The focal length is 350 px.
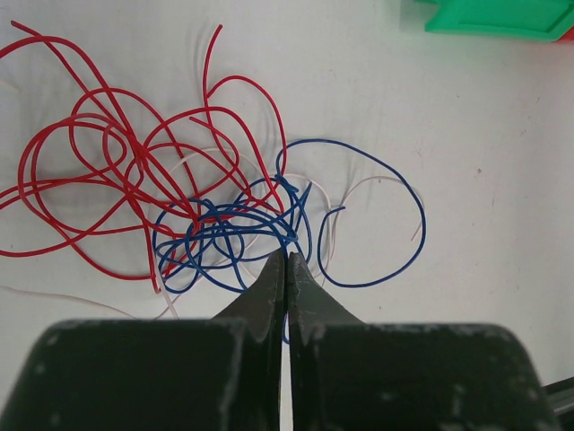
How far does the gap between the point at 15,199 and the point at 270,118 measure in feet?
0.446

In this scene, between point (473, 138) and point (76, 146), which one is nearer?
point (76, 146)

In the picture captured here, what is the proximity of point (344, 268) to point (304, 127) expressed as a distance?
0.343 ft

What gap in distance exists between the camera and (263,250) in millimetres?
220

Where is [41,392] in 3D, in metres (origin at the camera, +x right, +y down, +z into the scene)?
(-0.021, 0.015, 0.028)

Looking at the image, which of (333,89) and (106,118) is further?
(333,89)

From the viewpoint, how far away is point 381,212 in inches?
9.99

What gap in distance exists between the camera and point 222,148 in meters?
0.196

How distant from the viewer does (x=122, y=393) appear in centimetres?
2.8

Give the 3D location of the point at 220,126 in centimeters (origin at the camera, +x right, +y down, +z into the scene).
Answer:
(-3.9, -5.0, 19.3)

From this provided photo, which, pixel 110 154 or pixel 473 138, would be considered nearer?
pixel 110 154

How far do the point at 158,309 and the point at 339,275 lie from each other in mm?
124

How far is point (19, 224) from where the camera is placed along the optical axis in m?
0.163

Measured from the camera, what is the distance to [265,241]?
21.9 centimetres

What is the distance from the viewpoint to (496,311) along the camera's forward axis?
1.111 feet

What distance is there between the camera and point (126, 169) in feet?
0.583

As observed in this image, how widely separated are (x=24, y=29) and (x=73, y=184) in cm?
7.0
